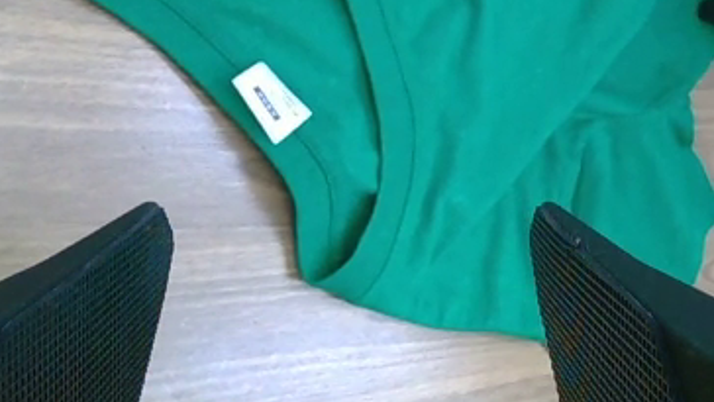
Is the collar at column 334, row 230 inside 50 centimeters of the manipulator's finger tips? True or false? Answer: true
